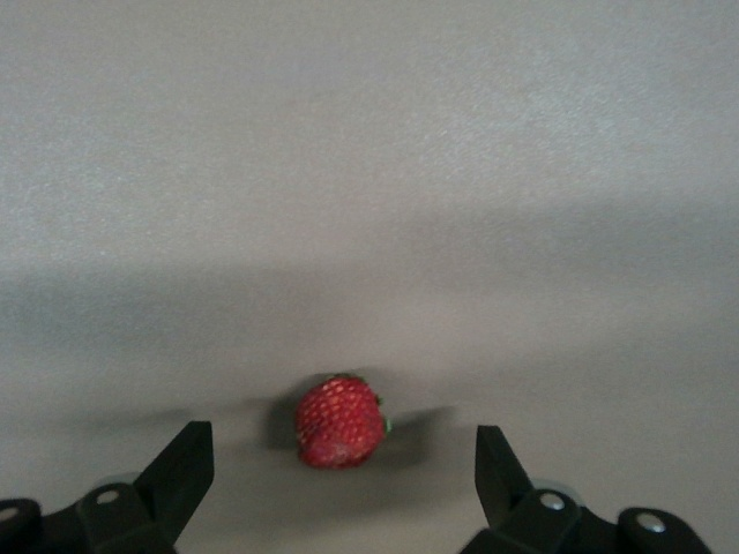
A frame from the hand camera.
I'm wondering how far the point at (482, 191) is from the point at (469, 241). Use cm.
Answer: 1.8 centimetres.
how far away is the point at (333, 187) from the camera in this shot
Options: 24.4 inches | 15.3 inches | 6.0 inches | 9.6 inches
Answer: 6.0 inches
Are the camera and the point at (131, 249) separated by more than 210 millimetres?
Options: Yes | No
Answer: No
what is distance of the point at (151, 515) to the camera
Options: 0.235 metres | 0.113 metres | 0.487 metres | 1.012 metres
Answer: 0.113 metres
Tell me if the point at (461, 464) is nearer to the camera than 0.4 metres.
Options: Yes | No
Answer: Yes
